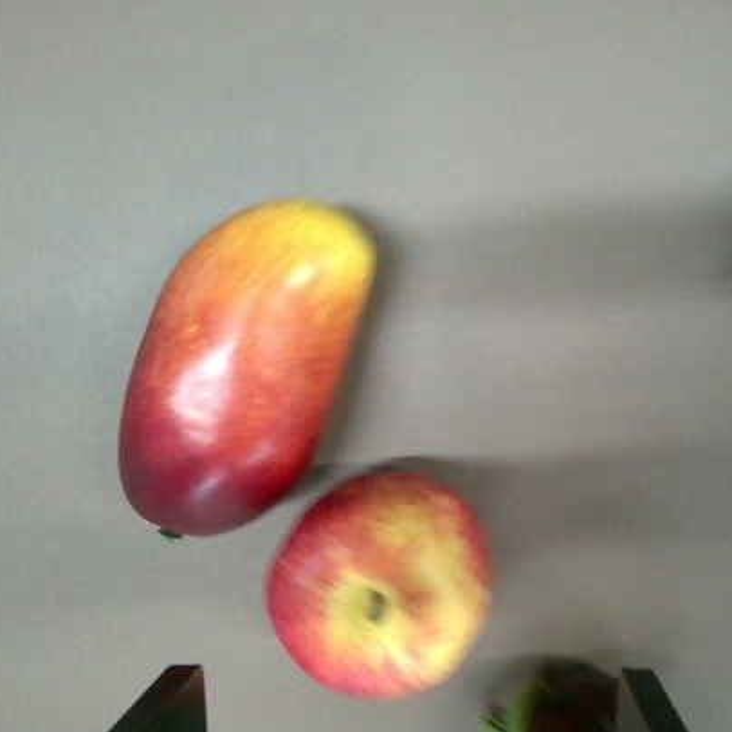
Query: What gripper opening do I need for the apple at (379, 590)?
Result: 7 cm
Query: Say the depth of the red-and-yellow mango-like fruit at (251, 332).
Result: That's 21 cm.
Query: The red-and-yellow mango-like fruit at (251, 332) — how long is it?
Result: It's about 11 cm long.
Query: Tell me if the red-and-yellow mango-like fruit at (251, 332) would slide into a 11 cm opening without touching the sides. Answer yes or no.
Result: yes
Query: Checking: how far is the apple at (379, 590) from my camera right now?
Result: Somewhere near 21 cm.
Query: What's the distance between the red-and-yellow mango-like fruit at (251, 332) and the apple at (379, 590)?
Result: It comes to 9 cm.
